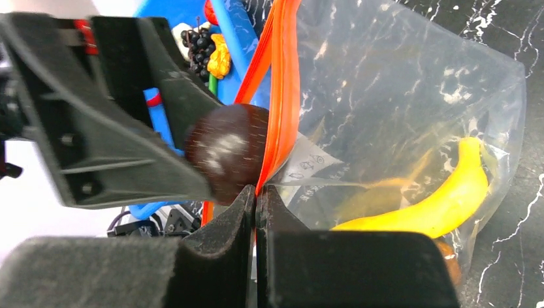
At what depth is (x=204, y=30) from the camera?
0.551 m

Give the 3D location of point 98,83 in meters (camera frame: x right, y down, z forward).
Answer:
(-0.105, -0.043, 0.171)

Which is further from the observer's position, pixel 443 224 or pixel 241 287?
pixel 443 224

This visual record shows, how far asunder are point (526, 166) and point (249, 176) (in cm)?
27.1

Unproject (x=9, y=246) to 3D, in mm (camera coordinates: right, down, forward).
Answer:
(-559, 197, 597)

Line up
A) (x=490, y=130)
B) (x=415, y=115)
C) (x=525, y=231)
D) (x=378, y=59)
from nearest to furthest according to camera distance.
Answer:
(x=525, y=231) < (x=490, y=130) < (x=415, y=115) < (x=378, y=59)

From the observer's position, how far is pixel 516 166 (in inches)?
10.30

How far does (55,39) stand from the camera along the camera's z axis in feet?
0.447

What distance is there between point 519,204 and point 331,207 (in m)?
0.191

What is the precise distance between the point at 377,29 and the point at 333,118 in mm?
127

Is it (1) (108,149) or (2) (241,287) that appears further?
(1) (108,149)

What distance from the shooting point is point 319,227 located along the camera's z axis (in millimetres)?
382

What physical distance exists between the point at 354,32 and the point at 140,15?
41.1 centimetres

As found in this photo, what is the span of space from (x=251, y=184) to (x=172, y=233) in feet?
1.508

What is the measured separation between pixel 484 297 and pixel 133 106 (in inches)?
13.77

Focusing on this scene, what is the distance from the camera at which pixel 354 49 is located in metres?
0.384

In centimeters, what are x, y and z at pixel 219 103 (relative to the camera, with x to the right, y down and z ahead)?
(-3.8, -3.6, 20.4)

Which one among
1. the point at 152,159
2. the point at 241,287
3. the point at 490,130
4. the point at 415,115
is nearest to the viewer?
the point at 241,287

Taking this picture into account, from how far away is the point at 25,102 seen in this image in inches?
5.22

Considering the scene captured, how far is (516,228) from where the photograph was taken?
25.5cm

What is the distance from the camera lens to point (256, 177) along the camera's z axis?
146mm

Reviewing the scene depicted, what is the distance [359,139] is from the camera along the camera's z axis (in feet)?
1.188
